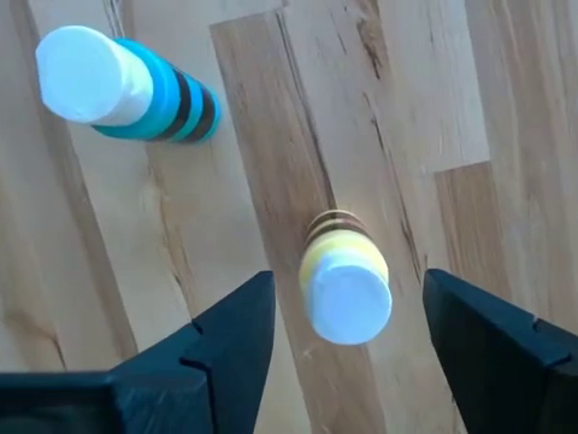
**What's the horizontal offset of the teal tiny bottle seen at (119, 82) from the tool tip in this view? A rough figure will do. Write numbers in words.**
Seven centimetres to the left

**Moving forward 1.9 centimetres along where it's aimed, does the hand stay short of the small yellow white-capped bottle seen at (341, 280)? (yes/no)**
No

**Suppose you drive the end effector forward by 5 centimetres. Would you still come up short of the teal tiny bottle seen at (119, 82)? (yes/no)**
No

